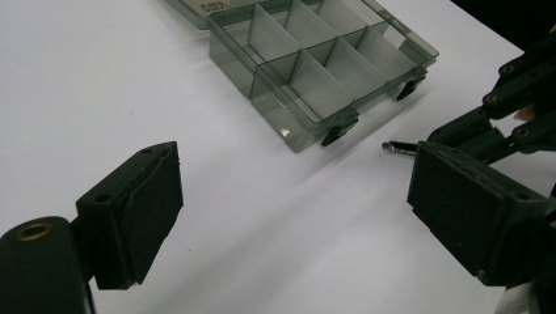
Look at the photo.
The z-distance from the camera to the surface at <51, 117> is 19 centimetres.
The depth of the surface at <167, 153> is 9 centimetres.
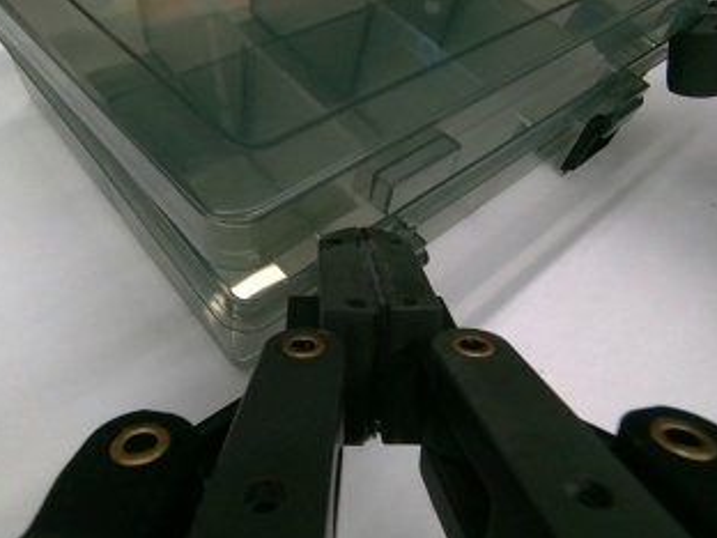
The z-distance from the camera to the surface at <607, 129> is 18 centimetres.
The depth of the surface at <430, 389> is 8 centimetres.
